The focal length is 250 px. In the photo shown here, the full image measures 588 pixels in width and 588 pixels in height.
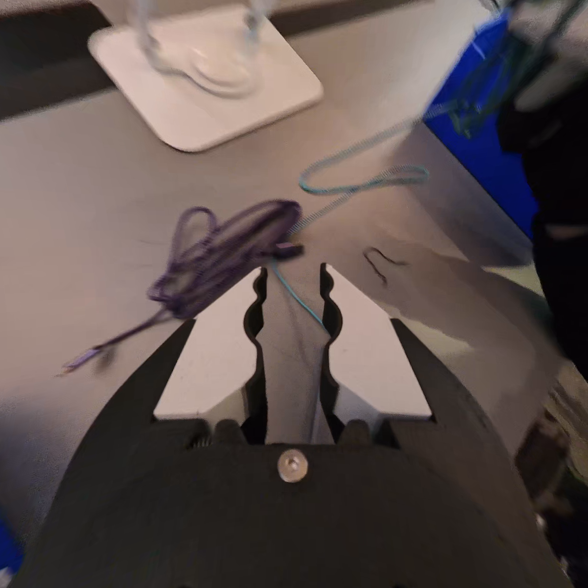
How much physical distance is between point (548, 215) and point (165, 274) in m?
0.359

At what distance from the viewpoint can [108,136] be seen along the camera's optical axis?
24.5 centimetres

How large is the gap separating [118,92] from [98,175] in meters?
0.104

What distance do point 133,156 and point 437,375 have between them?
31.1 cm

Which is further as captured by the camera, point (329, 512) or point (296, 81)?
point (296, 81)

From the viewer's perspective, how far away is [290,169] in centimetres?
28.9

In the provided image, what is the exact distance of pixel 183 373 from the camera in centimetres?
7.2

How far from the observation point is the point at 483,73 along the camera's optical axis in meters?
0.138

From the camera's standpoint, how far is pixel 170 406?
6.4 centimetres

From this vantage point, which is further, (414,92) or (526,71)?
(414,92)

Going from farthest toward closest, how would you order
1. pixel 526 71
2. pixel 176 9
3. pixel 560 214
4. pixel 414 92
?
1. pixel 414 92
2. pixel 176 9
3. pixel 560 214
4. pixel 526 71

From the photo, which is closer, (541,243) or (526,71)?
(526,71)

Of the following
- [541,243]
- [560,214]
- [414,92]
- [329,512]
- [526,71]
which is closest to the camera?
[329,512]

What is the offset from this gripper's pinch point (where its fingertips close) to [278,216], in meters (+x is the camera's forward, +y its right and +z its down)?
(0.115, -0.017, -0.069)

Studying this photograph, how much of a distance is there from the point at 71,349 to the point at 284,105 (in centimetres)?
34.1

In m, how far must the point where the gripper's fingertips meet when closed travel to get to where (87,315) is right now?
0.179

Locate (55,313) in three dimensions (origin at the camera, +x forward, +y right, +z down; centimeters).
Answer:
(19.6, -18.9, 1.5)

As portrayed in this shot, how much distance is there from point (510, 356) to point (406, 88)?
41.1 cm

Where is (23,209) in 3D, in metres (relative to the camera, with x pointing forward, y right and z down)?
(0.209, -0.230, -0.071)

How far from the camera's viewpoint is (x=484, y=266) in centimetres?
32.4

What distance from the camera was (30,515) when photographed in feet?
0.537

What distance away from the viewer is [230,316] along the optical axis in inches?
3.72

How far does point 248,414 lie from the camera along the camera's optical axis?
0.075m

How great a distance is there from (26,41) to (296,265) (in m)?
0.353

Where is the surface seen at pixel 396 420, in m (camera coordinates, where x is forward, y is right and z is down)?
(0.061, 0.025, 0.031)

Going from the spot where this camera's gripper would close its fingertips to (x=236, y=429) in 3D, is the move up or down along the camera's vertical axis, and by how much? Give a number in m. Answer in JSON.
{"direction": "down", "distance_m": 0.047}

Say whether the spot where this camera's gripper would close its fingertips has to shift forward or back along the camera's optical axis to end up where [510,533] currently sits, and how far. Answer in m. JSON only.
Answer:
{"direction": "back", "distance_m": 0.108}
